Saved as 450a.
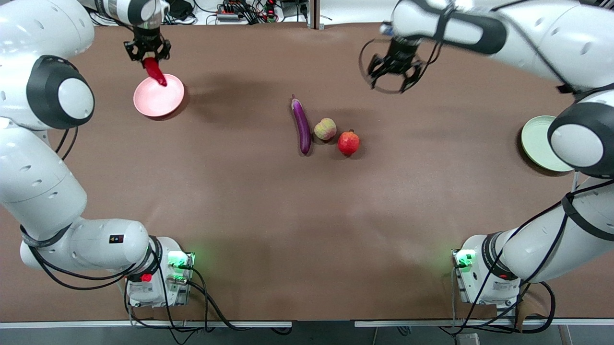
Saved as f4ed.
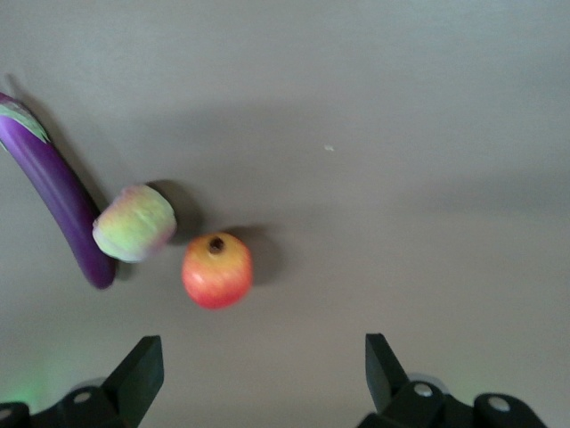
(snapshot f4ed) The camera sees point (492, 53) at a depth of 284 mm.
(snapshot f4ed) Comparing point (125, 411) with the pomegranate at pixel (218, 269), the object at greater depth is the pomegranate at pixel (218, 269).
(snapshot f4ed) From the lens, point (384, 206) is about 349 mm away.
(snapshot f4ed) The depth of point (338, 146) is 331 mm.
